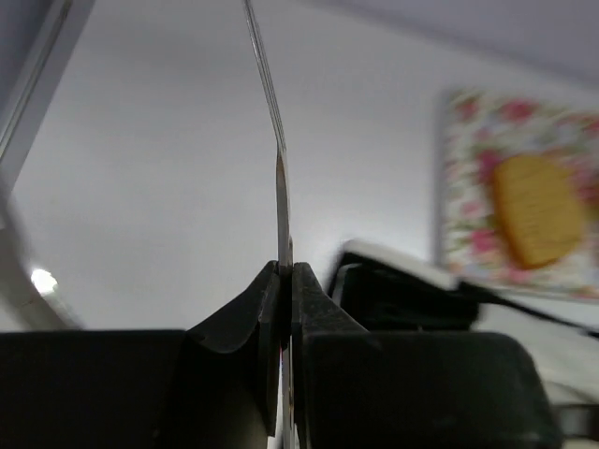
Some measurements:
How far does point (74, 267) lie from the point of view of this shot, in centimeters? 31.9 centimeters
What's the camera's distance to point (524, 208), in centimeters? 36.3 centimeters
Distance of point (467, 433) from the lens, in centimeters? 2.8 centimeters
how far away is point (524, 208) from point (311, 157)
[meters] 0.220 meters
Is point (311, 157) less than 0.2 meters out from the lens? No
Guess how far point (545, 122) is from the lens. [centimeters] 41.9 centimeters
